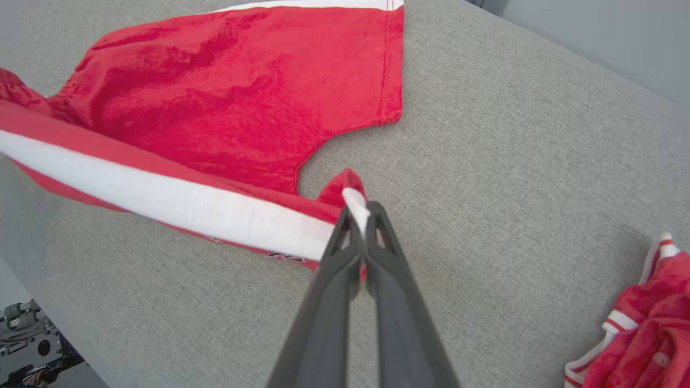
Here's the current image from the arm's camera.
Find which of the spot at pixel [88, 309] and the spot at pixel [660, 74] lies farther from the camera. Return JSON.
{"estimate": "spot at pixel [660, 74]"}

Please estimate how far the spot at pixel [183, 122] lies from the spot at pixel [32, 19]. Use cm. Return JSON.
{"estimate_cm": 30.4}

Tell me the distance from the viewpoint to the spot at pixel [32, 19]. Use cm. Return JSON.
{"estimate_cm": 35.1}

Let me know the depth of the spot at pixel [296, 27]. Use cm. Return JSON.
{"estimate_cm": 27.9}

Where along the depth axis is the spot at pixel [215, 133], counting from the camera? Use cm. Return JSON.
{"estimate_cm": 26.3}

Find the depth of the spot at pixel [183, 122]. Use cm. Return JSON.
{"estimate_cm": 26.8}

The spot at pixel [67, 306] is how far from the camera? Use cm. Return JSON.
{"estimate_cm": 26.9}

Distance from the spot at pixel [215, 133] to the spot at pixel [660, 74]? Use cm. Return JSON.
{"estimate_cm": 67.6}

